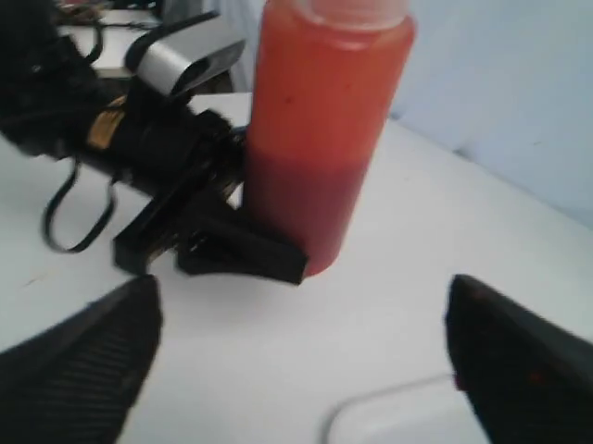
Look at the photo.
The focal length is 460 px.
Answer this for the image: pixel (435, 393) closer to the camera than pixel (458, 295)? (yes/no)
Answer:
No.
Let me know how far beyond pixel (139, 322) pixel (548, 120) sits along the viewing direction. [meters] Number only.
Answer:
0.454
Can you measure pixel (34, 41) to pixel (435, 393), in meters? Number only.
Answer:
0.326
Is pixel (174, 240) further away from the camera than pixel (429, 256)? (yes/no)
Answer:
No.
What's the depth to pixel (34, 41), in meters? Number only.
Answer:
0.263
